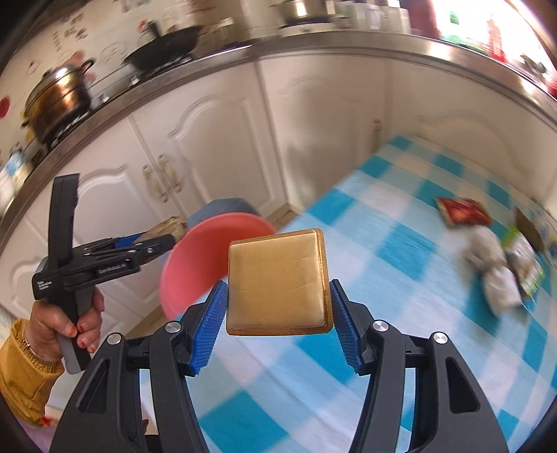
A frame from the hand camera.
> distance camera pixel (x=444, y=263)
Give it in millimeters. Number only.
172
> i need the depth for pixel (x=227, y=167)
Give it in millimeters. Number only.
681
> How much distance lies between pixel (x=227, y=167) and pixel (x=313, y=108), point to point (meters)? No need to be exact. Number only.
0.34
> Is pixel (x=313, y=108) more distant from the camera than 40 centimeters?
yes
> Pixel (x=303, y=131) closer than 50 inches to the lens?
yes
